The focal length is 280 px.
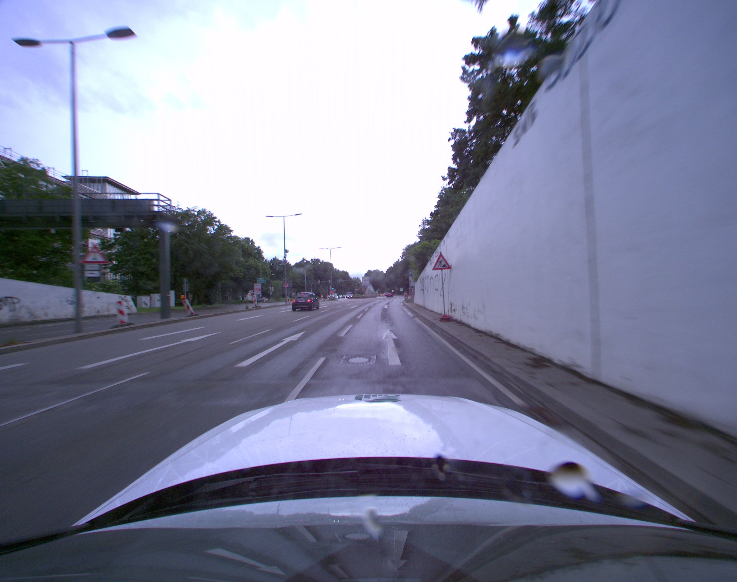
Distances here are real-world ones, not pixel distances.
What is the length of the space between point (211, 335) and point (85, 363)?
12.1 ft

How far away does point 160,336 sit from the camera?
31.4 ft

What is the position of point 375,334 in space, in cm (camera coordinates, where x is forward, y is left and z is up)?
(931, -7, -152)

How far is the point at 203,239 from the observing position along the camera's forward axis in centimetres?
4099

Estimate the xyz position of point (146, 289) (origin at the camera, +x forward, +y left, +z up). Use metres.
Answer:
(33.10, 27.26, -0.06)

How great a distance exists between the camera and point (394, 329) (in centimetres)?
1075

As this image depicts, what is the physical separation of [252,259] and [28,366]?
70.1 metres

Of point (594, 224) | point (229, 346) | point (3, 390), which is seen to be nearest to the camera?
point (594, 224)

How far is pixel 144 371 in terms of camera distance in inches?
216

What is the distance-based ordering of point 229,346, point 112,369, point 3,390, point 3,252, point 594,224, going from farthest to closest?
1. point 3,252
2. point 229,346
3. point 112,369
4. point 3,390
5. point 594,224

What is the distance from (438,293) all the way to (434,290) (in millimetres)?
1241

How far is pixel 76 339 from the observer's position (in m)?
9.03

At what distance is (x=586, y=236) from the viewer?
406 centimetres

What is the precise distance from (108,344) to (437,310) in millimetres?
13767

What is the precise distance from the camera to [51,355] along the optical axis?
22.8 feet

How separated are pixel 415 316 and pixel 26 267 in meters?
29.5

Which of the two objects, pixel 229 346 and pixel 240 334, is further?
pixel 240 334

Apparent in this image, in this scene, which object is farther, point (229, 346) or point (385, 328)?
point (385, 328)

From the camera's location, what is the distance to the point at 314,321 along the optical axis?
1380cm

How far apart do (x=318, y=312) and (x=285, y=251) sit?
18.6m

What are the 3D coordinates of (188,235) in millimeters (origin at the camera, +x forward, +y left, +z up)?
(37742, 25413, 7291)

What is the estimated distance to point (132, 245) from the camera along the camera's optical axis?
34.8 meters
